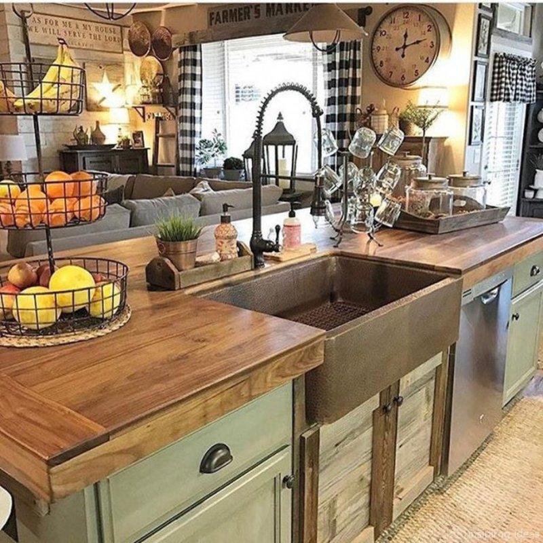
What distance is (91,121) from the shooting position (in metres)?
8.00

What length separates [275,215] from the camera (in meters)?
3.24

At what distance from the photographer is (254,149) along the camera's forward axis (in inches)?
75.2

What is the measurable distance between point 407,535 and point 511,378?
107 centimetres

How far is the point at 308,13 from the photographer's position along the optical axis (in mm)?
2869

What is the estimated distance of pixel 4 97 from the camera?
1350mm

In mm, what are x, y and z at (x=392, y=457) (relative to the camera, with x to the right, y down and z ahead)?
(388, 594, 1934)

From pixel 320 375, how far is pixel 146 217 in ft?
9.21

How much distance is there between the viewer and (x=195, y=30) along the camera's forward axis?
24.4 ft

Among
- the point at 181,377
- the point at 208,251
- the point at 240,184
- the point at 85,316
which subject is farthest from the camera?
the point at 240,184

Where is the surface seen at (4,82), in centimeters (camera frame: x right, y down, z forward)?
(-61, -43, 138)

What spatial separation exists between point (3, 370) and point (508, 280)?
2.05 m

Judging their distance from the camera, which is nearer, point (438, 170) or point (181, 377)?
point (181, 377)

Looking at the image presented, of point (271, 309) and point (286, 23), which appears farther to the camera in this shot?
point (286, 23)

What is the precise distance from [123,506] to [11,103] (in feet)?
2.97

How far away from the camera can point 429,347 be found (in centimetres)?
192

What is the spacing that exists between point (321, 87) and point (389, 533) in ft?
17.9

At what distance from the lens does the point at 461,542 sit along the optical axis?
213 centimetres

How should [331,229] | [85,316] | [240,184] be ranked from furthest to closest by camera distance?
1. [240,184]
2. [331,229]
3. [85,316]

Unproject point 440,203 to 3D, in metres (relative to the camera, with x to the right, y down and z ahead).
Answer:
(0.80, -0.32, 2.85)

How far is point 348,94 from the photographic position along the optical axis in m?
6.21

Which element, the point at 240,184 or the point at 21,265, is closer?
the point at 21,265

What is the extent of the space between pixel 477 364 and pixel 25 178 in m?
1.77
